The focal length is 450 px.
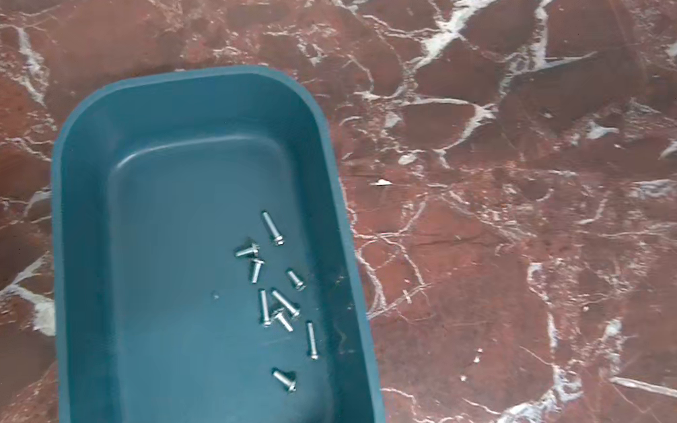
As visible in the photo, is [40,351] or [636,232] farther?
[636,232]

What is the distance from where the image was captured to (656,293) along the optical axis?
1.217ft

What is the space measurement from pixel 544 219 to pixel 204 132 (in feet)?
0.848

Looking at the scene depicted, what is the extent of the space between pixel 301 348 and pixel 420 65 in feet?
0.752

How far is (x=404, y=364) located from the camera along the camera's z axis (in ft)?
1.041

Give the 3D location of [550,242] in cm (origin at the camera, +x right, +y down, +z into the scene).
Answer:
(14.9, 2.2, 36.4)

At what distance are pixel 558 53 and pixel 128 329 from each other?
39.3 centimetres

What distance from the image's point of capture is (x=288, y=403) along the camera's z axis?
0.290m

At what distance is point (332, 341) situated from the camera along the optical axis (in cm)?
29.9

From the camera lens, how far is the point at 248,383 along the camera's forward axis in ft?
0.944

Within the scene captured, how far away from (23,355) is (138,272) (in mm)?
89

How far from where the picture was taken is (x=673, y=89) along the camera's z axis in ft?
1.391

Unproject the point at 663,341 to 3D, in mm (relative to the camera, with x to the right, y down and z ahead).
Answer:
(221, 86, 361)

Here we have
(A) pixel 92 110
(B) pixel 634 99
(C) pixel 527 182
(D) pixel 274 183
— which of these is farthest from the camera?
(B) pixel 634 99

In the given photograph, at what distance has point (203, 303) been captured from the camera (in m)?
0.294

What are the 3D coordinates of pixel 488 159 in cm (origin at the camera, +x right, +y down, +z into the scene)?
(11.0, -3.6, 37.2)

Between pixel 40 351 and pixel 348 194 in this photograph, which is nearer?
pixel 40 351

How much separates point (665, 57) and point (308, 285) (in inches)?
13.85

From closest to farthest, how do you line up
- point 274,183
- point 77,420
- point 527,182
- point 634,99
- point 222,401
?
point 77,420 → point 222,401 → point 274,183 → point 527,182 → point 634,99

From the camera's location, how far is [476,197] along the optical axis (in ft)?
1.188

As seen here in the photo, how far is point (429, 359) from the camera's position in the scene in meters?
0.322

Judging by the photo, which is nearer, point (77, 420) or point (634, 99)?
point (77, 420)

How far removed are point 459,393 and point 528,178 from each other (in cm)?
16.0
